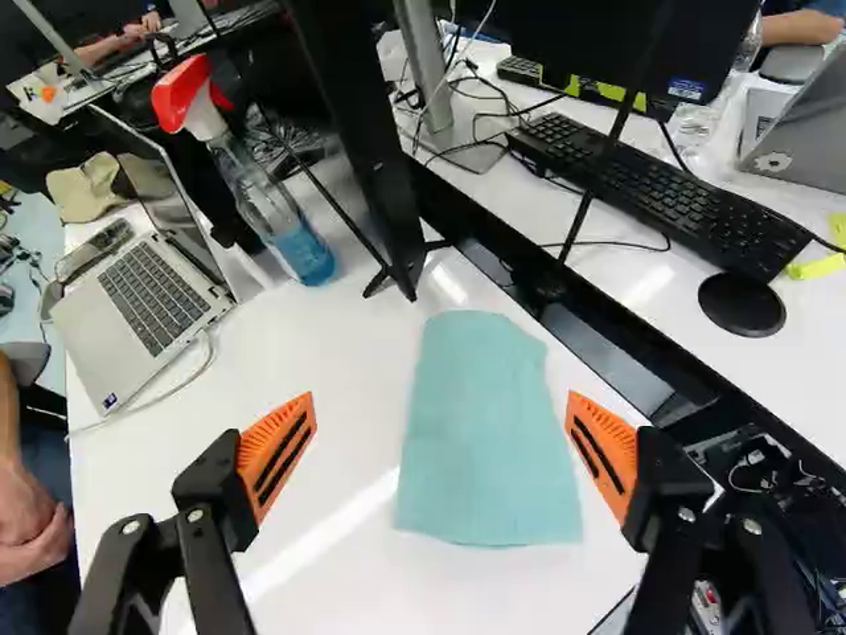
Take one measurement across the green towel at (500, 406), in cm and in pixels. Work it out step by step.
Physical size: about 23.1 cm
Edge pixels: (484, 548), (510, 321)
Size in pixels = sqrt((510 - 484)^2 + (548 - 321)^2) = 228 px
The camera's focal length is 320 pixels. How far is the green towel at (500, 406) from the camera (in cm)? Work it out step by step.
Depth = focal length * physical size / size in pixels = 320 * 23.1 / 228 = 32.4 cm
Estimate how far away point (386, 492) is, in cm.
32.8
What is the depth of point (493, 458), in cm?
31.2
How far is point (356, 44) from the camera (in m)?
0.21
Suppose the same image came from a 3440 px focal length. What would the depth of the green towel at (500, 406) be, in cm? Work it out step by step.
Depth = focal length * physical size / size in pixels = 3440 * 23.1 / 228 = 348.5 cm
